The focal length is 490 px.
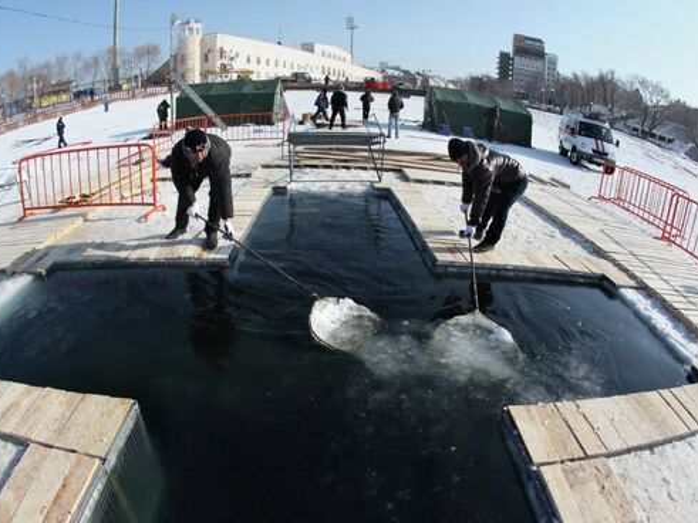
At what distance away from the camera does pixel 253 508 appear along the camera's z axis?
9.52 ft

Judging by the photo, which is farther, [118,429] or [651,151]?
[651,151]

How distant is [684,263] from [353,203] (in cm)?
549

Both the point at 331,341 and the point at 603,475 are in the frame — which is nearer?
the point at 603,475

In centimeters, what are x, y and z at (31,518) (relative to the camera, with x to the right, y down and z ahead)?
(-175, 142, 263)

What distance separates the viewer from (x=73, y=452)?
3078 mm

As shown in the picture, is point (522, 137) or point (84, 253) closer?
point (84, 253)

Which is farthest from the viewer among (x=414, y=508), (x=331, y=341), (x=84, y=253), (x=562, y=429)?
(x=84, y=253)

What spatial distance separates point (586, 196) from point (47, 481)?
13.0 metres

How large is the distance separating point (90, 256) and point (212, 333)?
2.70 m

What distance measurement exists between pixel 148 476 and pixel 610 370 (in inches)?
161

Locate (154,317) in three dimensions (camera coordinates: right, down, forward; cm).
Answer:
(-205, 59, 506)

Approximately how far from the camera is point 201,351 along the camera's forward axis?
447cm

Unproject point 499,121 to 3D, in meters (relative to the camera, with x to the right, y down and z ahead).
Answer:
(6.69, -6.24, 22.16)

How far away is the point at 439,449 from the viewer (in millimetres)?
3470

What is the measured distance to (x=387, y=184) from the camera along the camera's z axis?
1088 centimetres

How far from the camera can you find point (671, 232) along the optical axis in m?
9.48

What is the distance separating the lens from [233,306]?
531cm

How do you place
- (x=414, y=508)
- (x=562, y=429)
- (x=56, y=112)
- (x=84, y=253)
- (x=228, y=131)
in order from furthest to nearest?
(x=56, y=112) → (x=228, y=131) → (x=84, y=253) → (x=562, y=429) → (x=414, y=508)

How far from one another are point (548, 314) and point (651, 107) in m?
87.7

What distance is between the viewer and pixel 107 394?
12.6ft

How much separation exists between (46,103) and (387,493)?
51185mm

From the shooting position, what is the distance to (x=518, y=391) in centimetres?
417
